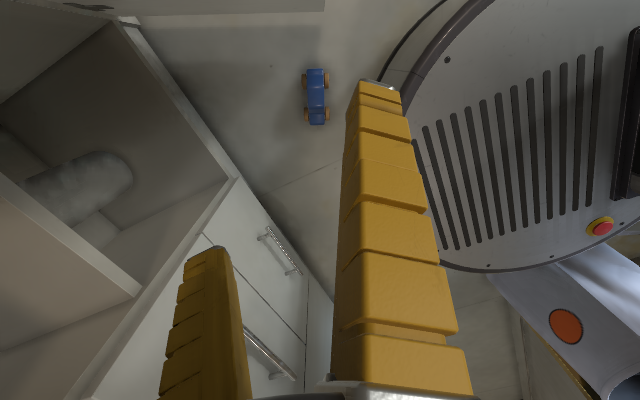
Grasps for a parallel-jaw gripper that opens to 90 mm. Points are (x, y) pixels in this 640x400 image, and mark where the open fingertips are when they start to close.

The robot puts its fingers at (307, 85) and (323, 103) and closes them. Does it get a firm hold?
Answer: No

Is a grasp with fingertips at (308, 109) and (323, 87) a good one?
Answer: No

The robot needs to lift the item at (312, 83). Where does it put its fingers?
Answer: [[303, 99], [328, 98]]

